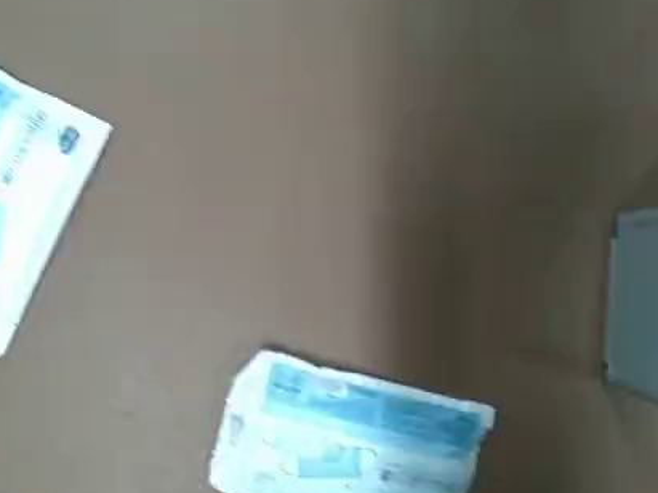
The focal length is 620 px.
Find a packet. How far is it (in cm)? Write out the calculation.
Location: (348, 444)
Edge pixels: (223, 416), (471, 480)
Size in the image = √((471 − 223)² + (480 − 416)²) = 256 px
Actual size ≈ 24.3 cm
Depth = focal length × actual size ÷ size in the image = 620 × 24.3 ÷ 256 = 58.9 cm
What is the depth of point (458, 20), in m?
0.556
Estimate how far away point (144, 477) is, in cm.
60.2
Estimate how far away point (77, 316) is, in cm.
59.0
